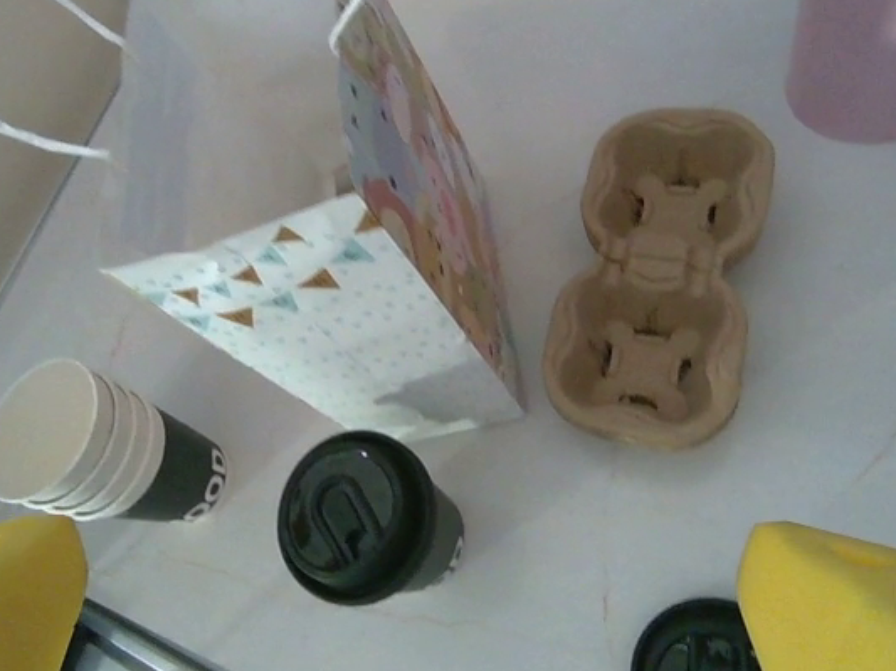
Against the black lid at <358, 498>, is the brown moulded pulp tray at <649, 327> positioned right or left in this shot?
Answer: Right
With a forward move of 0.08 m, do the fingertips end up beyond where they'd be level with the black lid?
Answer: No
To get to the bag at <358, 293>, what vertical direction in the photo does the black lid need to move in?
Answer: Up
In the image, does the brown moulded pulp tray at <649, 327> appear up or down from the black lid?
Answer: Up
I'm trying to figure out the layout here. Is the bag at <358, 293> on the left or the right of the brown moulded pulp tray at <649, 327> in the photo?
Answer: Left
